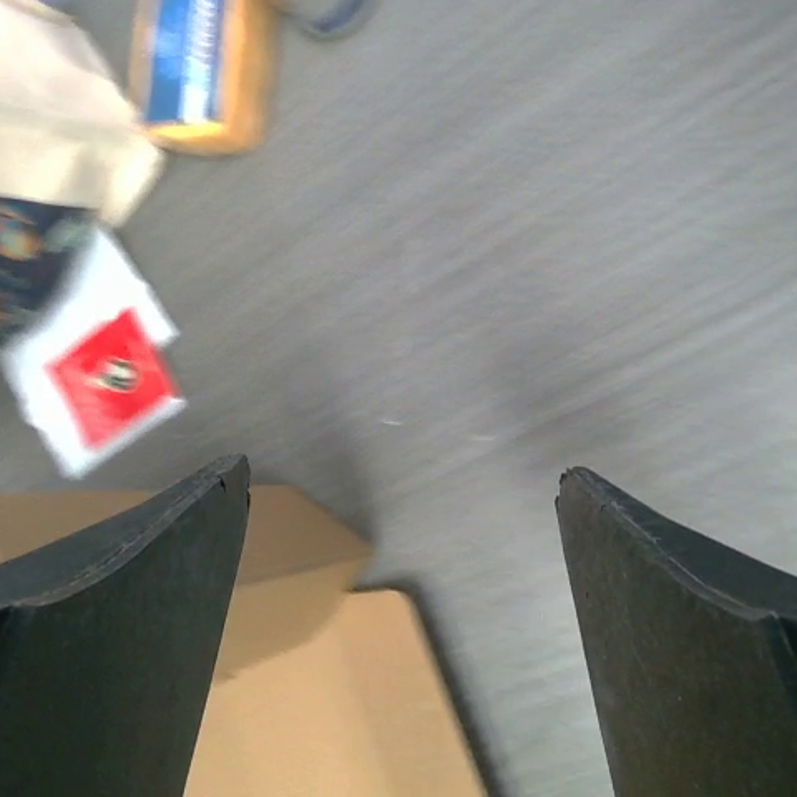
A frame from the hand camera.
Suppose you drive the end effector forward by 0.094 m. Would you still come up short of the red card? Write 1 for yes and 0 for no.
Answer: 1
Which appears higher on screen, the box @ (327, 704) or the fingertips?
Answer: the fingertips
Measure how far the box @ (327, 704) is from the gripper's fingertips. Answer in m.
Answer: ~0.240 m
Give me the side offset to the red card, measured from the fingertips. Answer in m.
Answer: left by 0.185 m
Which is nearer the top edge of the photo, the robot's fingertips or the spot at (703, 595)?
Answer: the robot's fingertips
